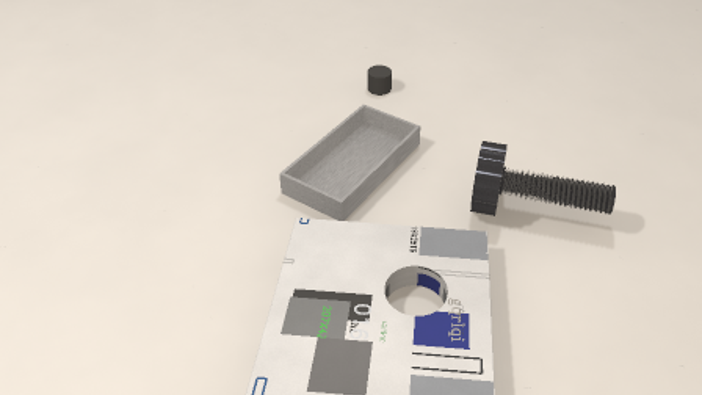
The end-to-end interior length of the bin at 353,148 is 10 cm.
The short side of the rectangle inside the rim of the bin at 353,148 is 5 cm.
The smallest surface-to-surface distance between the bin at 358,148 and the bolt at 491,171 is 6 cm.
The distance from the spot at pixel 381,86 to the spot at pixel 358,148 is 8 cm.
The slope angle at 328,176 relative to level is 0°.
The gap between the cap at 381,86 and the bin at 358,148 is 4 cm.
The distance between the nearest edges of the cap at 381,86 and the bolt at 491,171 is 13 cm.
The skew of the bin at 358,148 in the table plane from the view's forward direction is 36°.
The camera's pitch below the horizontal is 43°.
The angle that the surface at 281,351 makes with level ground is 0°.
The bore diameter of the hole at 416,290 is 4 cm.
